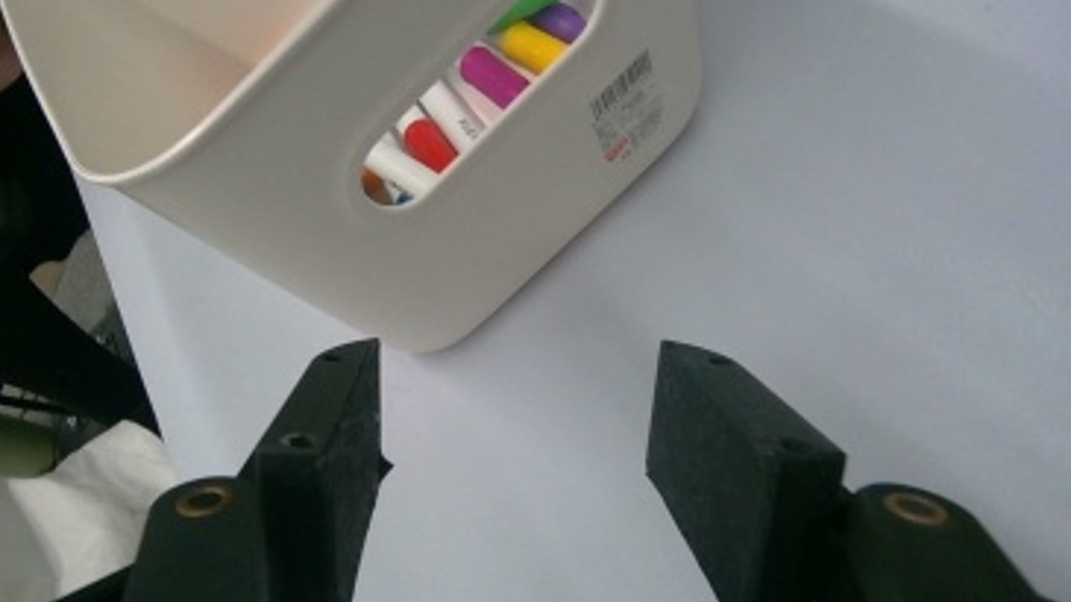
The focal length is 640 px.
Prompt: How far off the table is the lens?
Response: 21.9 cm

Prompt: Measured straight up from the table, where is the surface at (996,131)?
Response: 0.0 cm

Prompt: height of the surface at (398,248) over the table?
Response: 7.6 cm

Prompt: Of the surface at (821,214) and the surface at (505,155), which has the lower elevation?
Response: the surface at (821,214)

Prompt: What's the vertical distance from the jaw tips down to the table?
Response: 12.0 cm

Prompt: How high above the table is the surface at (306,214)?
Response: 11.0 cm

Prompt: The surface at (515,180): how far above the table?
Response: 6.1 cm

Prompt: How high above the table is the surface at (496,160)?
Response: 7.4 cm

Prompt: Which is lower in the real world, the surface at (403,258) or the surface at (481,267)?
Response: the surface at (481,267)

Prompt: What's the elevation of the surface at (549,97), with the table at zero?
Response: 7.8 cm

